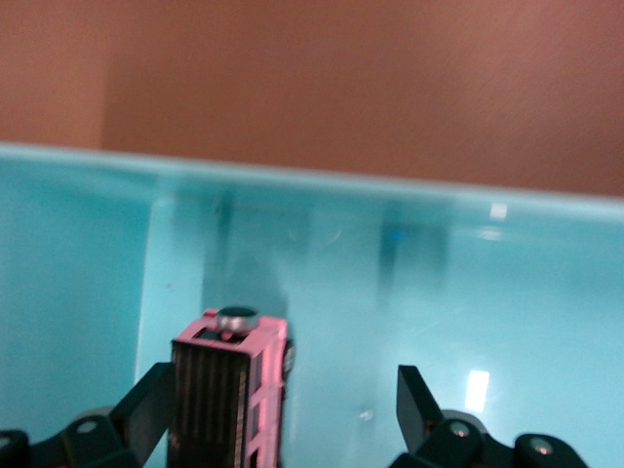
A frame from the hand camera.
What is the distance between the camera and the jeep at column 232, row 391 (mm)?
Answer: 178 millimeters
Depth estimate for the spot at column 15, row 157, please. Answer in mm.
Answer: 119 millimeters
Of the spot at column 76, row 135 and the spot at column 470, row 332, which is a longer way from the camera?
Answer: the spot at column 76, row 135
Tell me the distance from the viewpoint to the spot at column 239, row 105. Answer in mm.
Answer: 230 millimeters
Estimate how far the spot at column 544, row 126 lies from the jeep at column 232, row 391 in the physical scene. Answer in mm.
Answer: 210 millimeters
